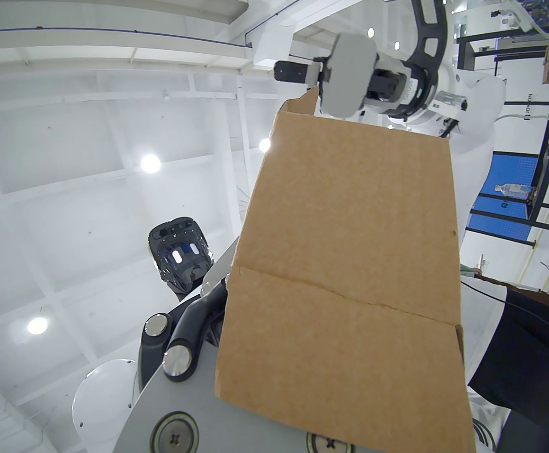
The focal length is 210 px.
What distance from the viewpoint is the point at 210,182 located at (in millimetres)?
6013

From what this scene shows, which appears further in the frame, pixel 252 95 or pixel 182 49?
pixel 252 95

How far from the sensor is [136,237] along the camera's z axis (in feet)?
17.811

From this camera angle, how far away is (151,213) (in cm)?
548.7

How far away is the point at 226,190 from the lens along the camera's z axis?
6.042m

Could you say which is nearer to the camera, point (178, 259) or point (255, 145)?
point (178, 259)

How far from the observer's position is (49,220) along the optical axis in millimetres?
4467

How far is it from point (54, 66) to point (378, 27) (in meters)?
8.170

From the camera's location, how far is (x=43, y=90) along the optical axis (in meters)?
3.776

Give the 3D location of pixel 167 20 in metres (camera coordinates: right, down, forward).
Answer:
(-1.986, -4.345, 4.147)

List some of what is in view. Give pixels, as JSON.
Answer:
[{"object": "carton", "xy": [352, 257]}]

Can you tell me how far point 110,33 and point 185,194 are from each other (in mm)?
3584

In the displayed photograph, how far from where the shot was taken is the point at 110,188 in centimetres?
490.0

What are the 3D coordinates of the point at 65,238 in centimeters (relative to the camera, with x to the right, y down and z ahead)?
(-454.1, 38.8, 469.0)

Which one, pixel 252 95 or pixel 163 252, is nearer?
pixel 163 252

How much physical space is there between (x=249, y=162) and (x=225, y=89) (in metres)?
1.953

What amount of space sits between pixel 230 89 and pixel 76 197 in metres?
4.501

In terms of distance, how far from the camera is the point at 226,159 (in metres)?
5.719
